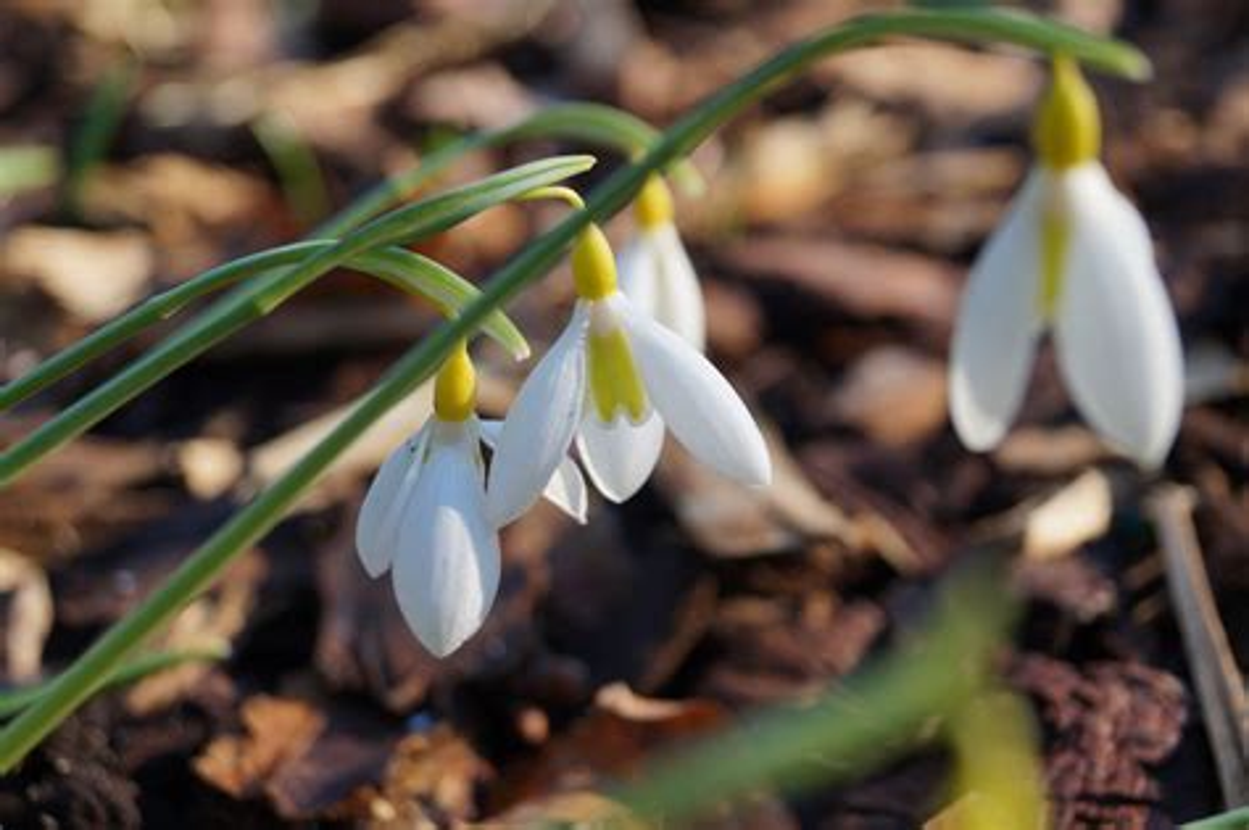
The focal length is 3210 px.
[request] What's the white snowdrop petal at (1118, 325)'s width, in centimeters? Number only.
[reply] 0.8
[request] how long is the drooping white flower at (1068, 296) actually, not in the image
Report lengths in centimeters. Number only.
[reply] 2.7
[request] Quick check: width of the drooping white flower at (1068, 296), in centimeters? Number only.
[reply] 1.4
